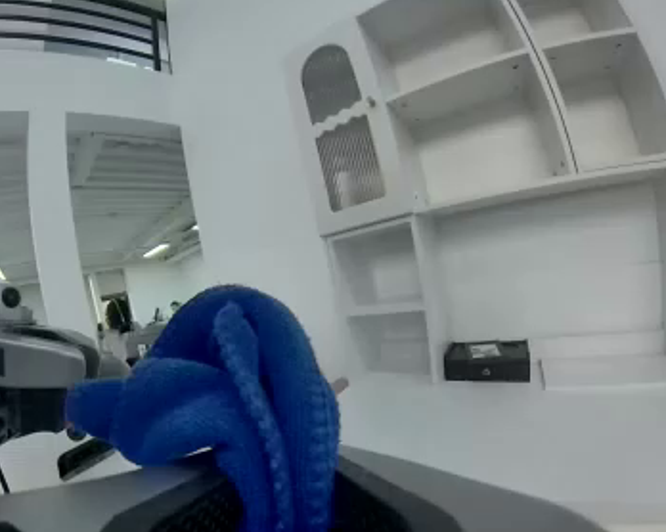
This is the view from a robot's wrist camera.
Which one is more in the foreground, point x=410, y=148 or point x=523, y=487?
point x=523, y=487
Which one is more in the foreground, point x=454, y=429 or point x=301, y=496?
point x=301, y=496
Which one is more in the foreground, point x=324, y=127 or point x=81, y=125?
point x=324, y=127
Work out how far point x=351, y=381 is from the camera's viewpoint. [centimetres]
92.5 centimeters
If I drew a straight line from point x=81, y=125 to point x=454, y=429, how long would it be, in centimetres?
230.6 centimeters
In three-dimensional space, how far apart are point x=301, y=496 and point x=324, y=127, in centimetres?
92.7 centimeters
How far from point x=410, y=148 is point x=351, y=381, in centimetres?
77.1 centimeters
